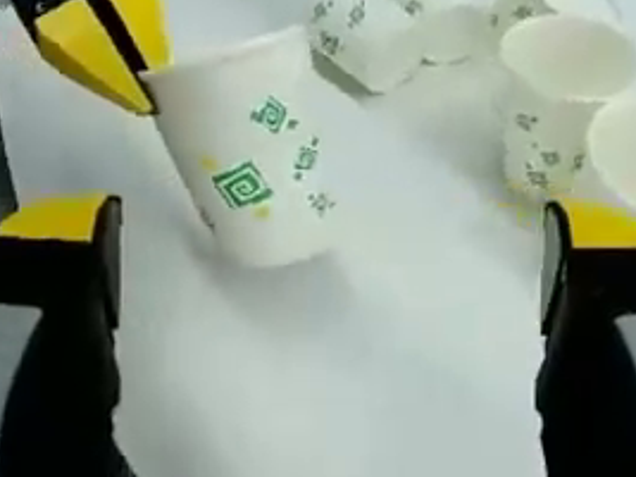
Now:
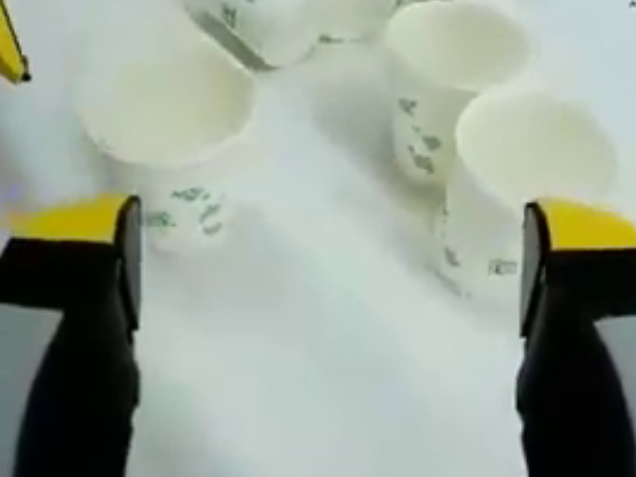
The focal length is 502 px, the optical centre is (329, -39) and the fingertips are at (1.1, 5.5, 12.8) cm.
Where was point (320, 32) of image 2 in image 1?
[421, 55]
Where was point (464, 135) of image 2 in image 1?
[595, 146]
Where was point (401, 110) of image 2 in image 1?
[517, 127]
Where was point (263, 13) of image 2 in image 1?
[364, 38]
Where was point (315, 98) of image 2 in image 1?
[419, 121]
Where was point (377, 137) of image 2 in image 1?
[485, 155]
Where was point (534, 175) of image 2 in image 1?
out of view
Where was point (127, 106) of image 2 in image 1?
[230, 140]
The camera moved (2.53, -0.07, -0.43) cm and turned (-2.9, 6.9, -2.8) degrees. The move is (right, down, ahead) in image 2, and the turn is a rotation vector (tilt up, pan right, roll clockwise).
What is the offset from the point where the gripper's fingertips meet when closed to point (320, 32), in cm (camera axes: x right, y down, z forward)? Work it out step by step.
Match in image 1: (421, 55)
Lens distortion: small
With the camera's turn undone = (421, 55) rotated by (2.9, -6.9, 2.8) degrees = (355, 31)
Parallax in x = 355 − 320 = 35 px
Pixels from centre = 355 − 329 = 26 px
Depth = (focal length × move right − pixels from centre × move ahead) ÷ parallax = (502 × 2.53 − 26 × (-0.43)) ÷ 35 = (1270.06 − (-11.18)) ÷ 35 = 1281.24 ÷ 35 = 36.6 cm
Right of the camera = (x − centre x) × depth ÷ focal length = (320 − 329) × 36.6 ÷ 502 = -0.7 cm
Down from the camera = (y − centre y) × depth ÷ focal length = (32 − (-39)) × 36.6 ÷ 502 = 5.2 cm
Offset = (right, down, depth) − fingertips = (-0.7, 5.2, 36.6) − (1.1, 5.5, 12.8) = (-1.8, -0.3, 23.8) cm
Would the fingertips close on that exact spot? no
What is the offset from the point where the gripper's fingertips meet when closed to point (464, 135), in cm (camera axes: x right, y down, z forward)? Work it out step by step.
Match in image 1: (595, 146)
Lens distortion: too large to triangulate
Depth by eye ≈ 18.6 cm
Right of the camera ≈ 5.4 cm
Down from the camera ≈ 6.9 cm
Offset = (right, down, depth) − fingertips = (5.4, 6.9, 18.6) − (1.1, 5.5, 12.8) = (4.3, 1.4, 5.8) cm
Would the fingertips close on that exact spot? no
